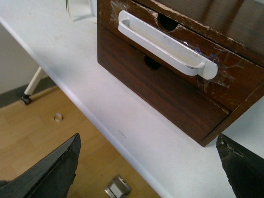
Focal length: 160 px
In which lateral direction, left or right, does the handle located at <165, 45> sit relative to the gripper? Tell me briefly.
Right, I think.
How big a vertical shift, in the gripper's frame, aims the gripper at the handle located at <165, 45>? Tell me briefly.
You need 13 millimeters up.
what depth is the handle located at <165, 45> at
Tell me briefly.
271 millimeters.
